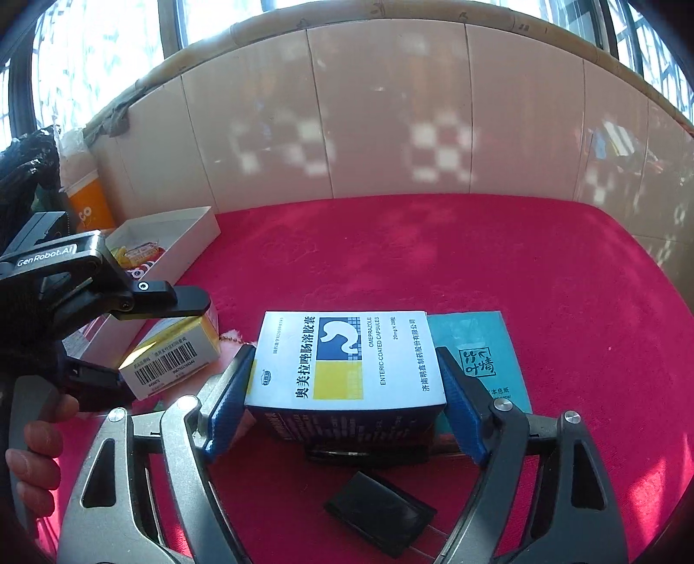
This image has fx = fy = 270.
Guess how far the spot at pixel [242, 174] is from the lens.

35.6 cm.

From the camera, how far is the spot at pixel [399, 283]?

21.5 cm.

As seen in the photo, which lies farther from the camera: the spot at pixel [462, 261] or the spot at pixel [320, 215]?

The spot at pixel [320, 215].

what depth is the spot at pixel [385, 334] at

11.3 cm.

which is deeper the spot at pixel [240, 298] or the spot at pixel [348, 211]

The spot at pixel [348, 211].

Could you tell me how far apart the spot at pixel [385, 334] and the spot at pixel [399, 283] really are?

10.7 cm.

